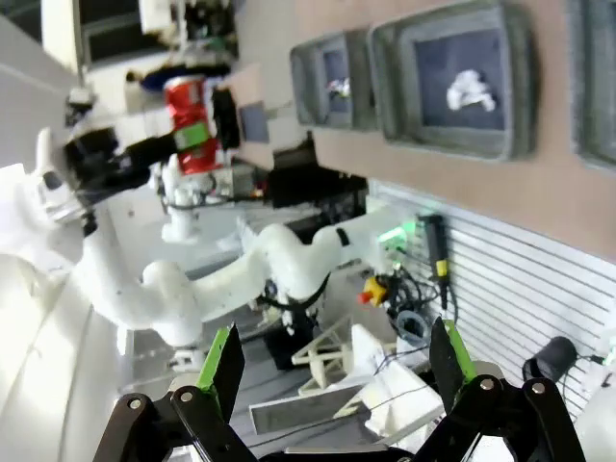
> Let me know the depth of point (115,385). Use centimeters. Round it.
I'd say 322 centimeters.
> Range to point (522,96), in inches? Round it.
It's 14 inches away.
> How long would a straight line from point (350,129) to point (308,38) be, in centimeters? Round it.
Roughly 41 centimeters.
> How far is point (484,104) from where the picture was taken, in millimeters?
That's 437 millimeters.
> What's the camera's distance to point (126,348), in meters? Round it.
About 4.13 meters.
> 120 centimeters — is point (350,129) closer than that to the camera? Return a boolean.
True
